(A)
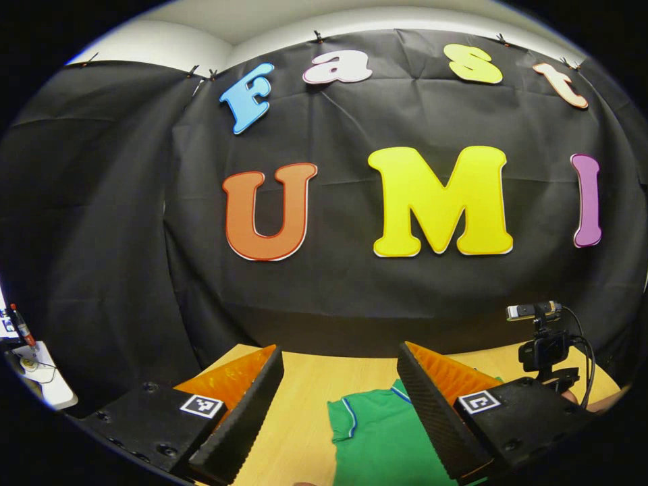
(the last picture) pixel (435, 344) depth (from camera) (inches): 17.6
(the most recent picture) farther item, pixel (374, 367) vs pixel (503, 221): pixel (374, 367)
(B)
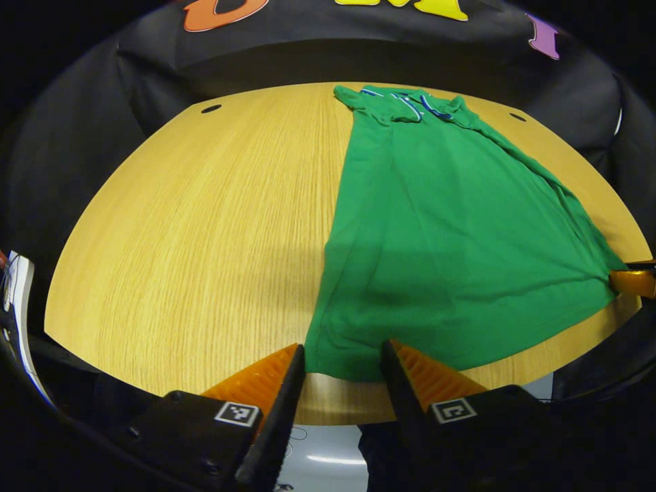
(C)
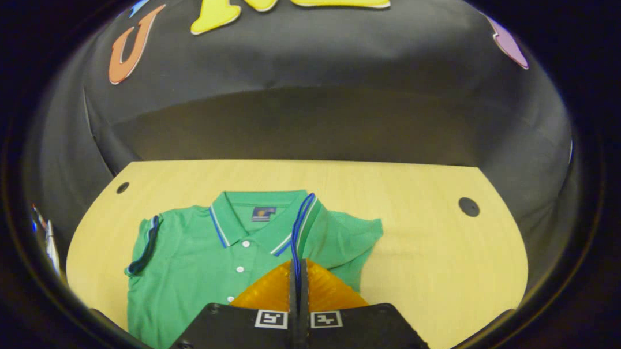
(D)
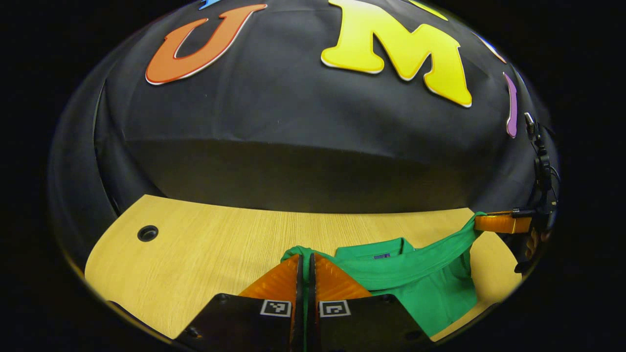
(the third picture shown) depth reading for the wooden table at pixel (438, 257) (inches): 7.3
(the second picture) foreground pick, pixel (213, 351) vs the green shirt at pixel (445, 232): pixel (213, 351)
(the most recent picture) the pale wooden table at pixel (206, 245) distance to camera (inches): 8.1
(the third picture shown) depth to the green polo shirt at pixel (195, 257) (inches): 7.6
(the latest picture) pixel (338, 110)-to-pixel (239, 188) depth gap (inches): 2.1
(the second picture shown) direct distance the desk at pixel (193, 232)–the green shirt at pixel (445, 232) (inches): 9.5
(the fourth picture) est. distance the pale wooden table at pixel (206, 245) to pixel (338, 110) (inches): 13.2
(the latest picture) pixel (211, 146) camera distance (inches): 8.6
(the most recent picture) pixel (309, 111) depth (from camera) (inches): 8.3
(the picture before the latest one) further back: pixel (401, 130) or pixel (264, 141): pixel (264, 141)
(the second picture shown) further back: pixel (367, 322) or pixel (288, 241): pixel (288, 241)
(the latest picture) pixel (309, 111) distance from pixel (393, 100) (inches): 5.7
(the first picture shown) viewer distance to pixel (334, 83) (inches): 19.0
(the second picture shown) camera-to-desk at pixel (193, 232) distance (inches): 7.6
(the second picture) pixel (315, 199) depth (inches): 8.0
